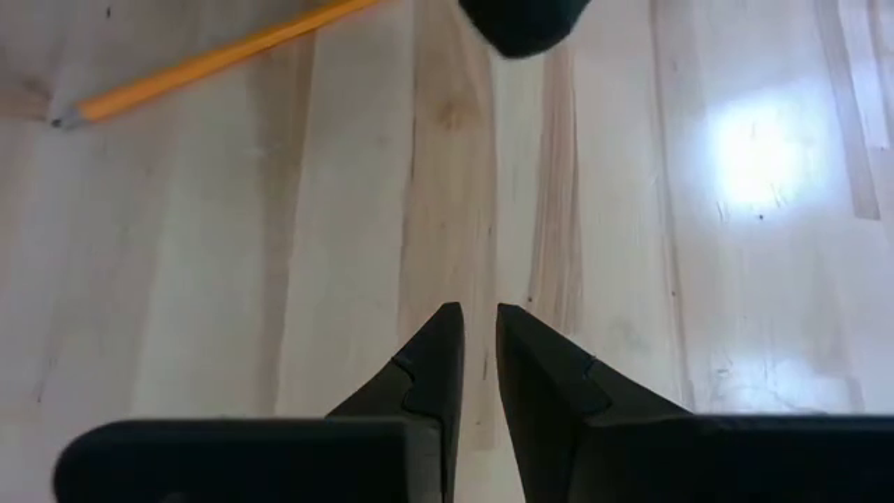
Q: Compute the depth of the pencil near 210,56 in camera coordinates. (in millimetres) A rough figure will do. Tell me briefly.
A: 185 mm.
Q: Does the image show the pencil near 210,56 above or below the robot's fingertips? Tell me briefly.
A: In the image, the pencil near 210,56 is above the robot's fingertips.
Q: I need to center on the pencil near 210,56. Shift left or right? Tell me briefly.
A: Going by the photo, left.
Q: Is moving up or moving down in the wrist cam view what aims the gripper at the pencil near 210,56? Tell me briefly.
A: It's up.
